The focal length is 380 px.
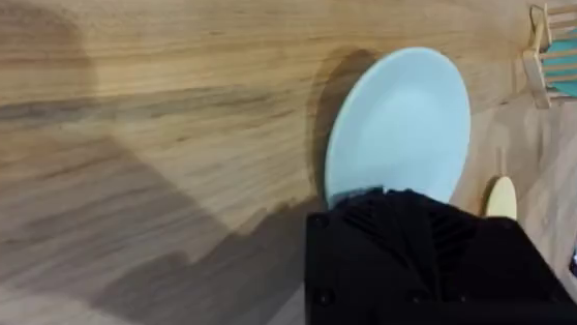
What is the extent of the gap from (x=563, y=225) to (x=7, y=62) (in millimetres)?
964

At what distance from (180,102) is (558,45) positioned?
22.43 inches

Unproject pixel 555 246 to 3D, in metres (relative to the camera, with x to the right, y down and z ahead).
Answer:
(0.531, 0.167, 0.733)

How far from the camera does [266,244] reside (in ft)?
0.533

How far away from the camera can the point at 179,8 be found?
129 millimetres

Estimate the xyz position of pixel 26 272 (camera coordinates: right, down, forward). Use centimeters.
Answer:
(-6.9, 2.9, 10.0)

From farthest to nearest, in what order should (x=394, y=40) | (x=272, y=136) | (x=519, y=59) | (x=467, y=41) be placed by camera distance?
(x=519, y=59) > (x=467, y=41) > (x=394, y=40) > (x=272, y=136)

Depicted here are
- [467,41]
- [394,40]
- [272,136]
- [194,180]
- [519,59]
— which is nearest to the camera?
[194,180]

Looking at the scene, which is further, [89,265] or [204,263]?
[204,263]

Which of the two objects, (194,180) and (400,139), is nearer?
(194,180)

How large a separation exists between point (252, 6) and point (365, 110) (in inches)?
2.82

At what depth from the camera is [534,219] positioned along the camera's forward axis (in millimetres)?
571

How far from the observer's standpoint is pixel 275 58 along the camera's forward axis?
0.162m

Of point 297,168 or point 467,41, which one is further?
point 467,41

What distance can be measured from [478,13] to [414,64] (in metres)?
0.211

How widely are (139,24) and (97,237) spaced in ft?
0.218

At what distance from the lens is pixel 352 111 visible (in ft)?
0.600

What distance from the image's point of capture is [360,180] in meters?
0.190

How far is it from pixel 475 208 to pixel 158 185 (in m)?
0.329

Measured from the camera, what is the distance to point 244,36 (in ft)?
0.491

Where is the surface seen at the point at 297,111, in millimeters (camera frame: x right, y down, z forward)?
(4, -23, 173)

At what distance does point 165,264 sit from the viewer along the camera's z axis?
0.423ft

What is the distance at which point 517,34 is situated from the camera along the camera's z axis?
44.7 centimetres
